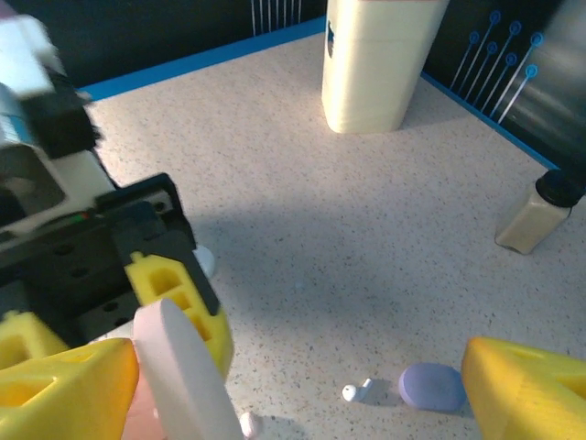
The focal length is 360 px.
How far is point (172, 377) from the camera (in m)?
0.09
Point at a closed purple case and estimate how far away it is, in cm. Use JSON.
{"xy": [432, 386], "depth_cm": 32.7}
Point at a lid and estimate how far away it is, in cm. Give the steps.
Location: (183, 367)
Endpoints: (151, 390), (214, 364)
Size in the image = sqrt((214 - 151)**2 + (390 - 364)**2) = 68 px
Real size ~ 1.6 cm
Distance from the camera = focal length * real size / size in the image = 360 * 1.6 / 68 = 8.5 cm
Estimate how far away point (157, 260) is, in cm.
14.0
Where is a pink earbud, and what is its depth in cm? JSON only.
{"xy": [249, 423], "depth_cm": 31.7}
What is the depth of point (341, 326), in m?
0.38
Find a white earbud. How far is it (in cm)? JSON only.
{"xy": [359, 392], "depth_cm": 33.9}
